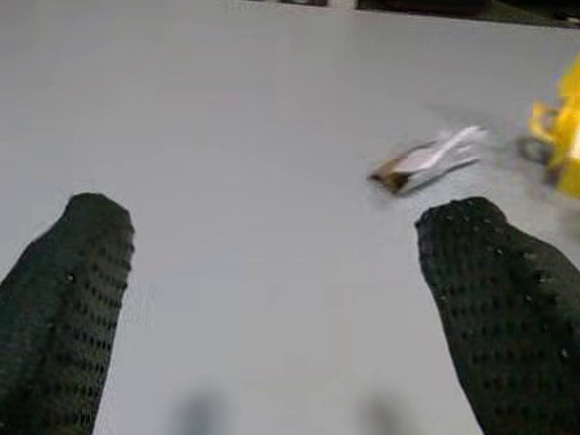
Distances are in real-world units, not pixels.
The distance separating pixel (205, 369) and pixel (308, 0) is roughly 113.0 cm.
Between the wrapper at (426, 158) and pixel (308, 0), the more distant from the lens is pixel (308, 0).
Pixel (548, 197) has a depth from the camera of 35.9 cm.
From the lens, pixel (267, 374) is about 20.9 cm away.
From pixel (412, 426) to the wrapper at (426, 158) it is 18.6 cm.
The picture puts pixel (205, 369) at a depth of 20.6 cm.
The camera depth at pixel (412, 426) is 20.1 cm.
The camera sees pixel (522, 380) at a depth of 7.7 cm.
